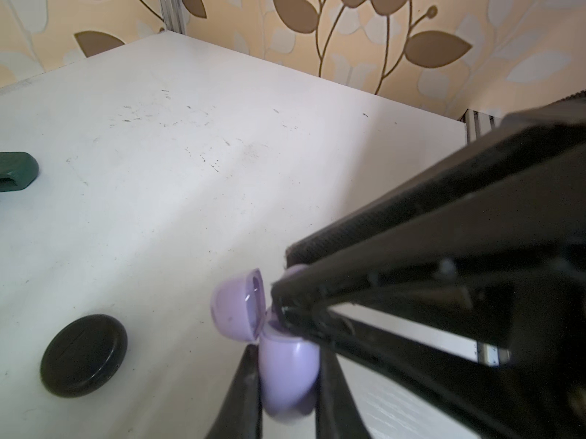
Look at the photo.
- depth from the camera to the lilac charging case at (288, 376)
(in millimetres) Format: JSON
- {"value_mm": 72}
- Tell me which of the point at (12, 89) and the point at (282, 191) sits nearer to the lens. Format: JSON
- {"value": "point at (282, 191)"}
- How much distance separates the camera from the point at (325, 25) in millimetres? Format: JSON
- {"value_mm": 518}
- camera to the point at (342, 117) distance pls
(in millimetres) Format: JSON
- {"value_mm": 430}
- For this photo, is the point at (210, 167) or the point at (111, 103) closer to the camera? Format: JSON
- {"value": "point at (210, 167)"}
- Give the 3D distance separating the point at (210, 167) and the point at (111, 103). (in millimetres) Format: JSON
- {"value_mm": 219}
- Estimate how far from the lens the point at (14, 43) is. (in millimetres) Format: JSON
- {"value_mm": 396}
